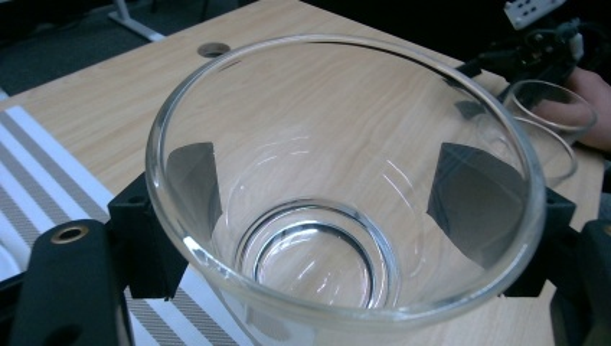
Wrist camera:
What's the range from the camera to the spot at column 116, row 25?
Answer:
About 196.1 centimeters.
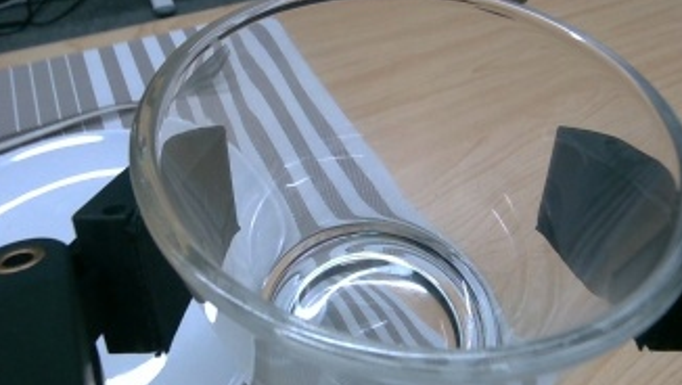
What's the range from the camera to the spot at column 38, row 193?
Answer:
About 26.7 centimeters.
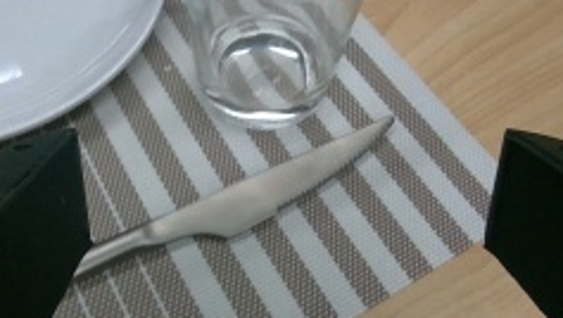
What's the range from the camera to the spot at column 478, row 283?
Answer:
About 21.5 centimeters.
